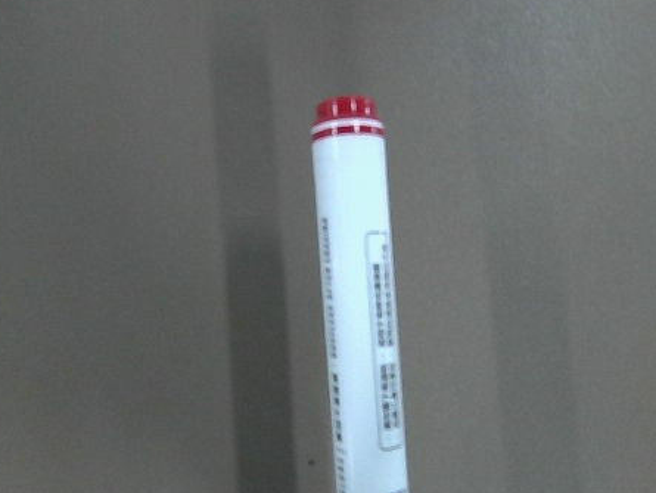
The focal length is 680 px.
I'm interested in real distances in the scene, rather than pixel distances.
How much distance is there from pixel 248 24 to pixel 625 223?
126 millimetres

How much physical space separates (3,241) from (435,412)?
0.132 m

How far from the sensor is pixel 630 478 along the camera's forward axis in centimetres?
19.8

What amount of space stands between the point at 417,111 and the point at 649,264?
8.3cm

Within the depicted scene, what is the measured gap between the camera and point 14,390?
0.628 feet

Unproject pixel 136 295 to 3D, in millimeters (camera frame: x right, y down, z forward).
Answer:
(-55, 14, 195)

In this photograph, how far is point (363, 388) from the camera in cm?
12.6

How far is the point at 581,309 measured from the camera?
20.1cm

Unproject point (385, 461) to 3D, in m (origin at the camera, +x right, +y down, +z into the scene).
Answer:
(0.011, 0.040, 0.126)

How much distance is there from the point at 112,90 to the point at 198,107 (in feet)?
0.081

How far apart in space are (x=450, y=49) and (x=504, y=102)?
0.022m

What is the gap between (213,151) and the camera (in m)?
0.199

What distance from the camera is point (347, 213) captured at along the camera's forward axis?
128 mm

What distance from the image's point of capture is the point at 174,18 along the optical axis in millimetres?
201

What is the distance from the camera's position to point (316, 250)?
0.198 meters

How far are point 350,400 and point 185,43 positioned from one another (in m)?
0.123

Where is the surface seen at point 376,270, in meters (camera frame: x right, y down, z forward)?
(0.009, 0.005, 0.128)

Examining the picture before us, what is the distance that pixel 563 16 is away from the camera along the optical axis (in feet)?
0.679

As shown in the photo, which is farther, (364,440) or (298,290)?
(298,290)
